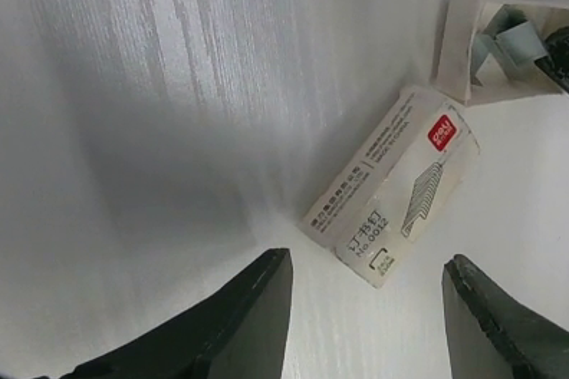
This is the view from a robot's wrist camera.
[request] Please estimate how far the small cream staple box near (397, 184) lies ahead of the gripper tips along its pointing axis. No need to be exact. Reply in plain English.
[reply] 22mm.
[request] How far does the small cream staple box near (397, 184) sit to either side of the jaws? No need to be exact. Reply in plain English.
[reply] Something like 9mm to the right.
